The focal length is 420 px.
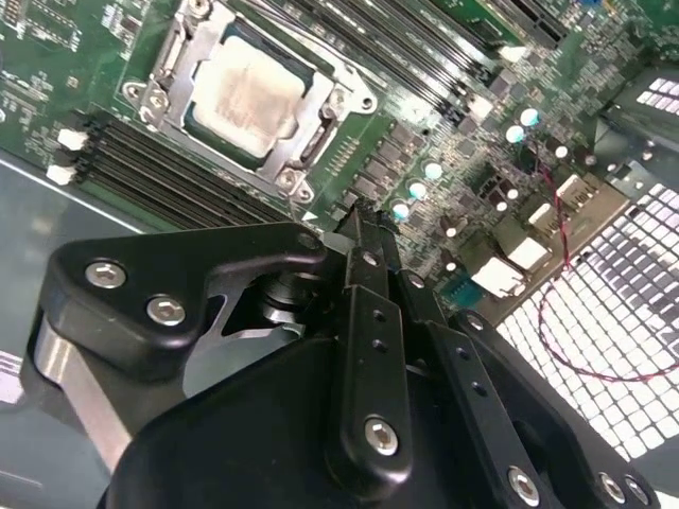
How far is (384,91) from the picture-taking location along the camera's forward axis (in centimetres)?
19.4

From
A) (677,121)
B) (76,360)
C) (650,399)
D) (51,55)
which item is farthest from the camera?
(51,55)

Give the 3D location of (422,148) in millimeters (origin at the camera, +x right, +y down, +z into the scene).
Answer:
(42, -51, 208)

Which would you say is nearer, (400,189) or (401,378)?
(401,378)

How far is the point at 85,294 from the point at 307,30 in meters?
0.156

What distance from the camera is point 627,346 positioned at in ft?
0.508

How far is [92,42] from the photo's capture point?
18.4cm

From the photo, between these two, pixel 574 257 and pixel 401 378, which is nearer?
pixel 401 378

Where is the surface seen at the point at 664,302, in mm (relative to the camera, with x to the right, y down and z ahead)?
(119, 18, 151)

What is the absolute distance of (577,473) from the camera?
7.8cm

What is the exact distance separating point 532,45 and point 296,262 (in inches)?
6.16

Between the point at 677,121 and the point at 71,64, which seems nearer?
the point at 677,121

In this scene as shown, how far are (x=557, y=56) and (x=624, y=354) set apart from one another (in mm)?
130

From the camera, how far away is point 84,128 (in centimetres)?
18.9

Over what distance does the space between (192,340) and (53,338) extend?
0.023 metres

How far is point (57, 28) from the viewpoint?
18.1cm

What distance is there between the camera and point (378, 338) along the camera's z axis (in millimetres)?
84

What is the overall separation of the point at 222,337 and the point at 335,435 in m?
0.045

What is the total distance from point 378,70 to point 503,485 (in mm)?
173

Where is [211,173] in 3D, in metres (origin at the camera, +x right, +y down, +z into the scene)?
(-0.064, -0.041, 0.215)

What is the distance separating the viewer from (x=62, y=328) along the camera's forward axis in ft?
0.220

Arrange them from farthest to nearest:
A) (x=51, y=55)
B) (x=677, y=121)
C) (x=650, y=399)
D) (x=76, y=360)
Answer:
(x=51, y=55) > (x=677, y=121) > (x=650, y=399) > (x=76, y=360)

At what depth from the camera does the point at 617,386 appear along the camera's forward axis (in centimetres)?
15.1
